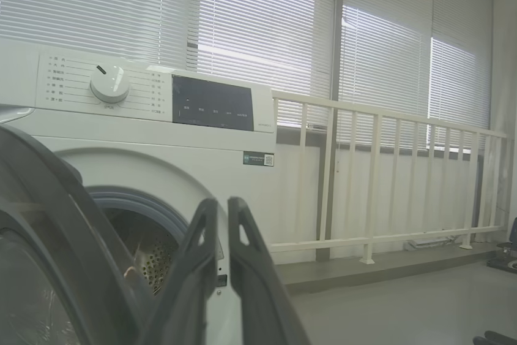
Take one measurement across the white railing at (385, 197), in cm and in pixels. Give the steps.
True size ≈ 71.2 cm
Edges: (380, 244), (395, 112)
Apparent size = sqrt((395 - 380)^2 + (244 - 112)^2) = 133 px
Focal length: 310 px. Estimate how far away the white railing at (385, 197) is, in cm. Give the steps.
Depth = focal length * true size / apparent size = 310 * 71.2 / 133 = 166.0 cm
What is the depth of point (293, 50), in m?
1.64
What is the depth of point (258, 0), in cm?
155.7
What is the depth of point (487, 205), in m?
1.93
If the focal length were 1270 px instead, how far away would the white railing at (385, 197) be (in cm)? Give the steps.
Depth = focal length * true size / apparent size = 1270 * 71.2 / 133 = 679.9 cm
